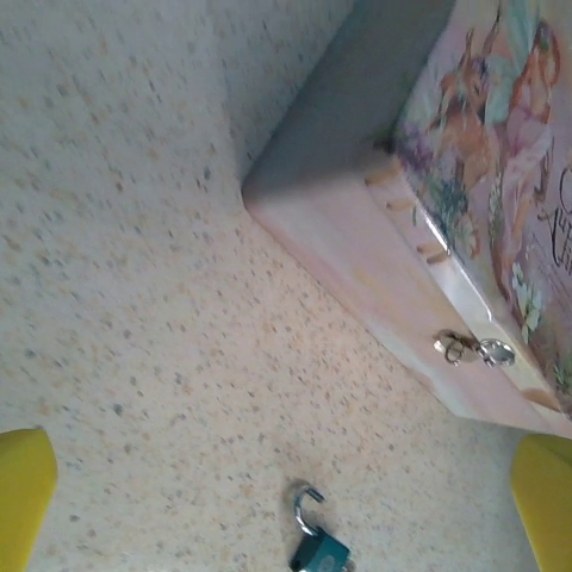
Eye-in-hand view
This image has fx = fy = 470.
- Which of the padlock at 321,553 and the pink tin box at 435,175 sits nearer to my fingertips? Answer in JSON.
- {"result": "pink tin box"}
